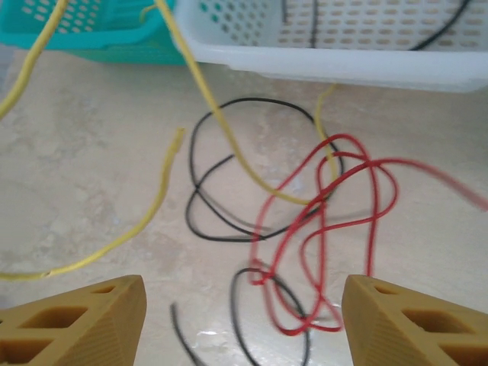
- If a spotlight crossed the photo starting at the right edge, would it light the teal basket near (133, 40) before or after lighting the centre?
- After
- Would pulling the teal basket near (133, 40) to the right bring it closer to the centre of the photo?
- Yes
